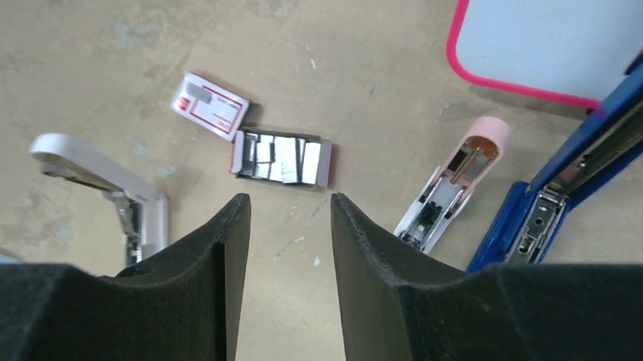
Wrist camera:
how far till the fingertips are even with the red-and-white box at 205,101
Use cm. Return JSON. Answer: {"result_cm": 15.1}
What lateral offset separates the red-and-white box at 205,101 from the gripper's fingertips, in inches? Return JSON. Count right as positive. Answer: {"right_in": -2.8}
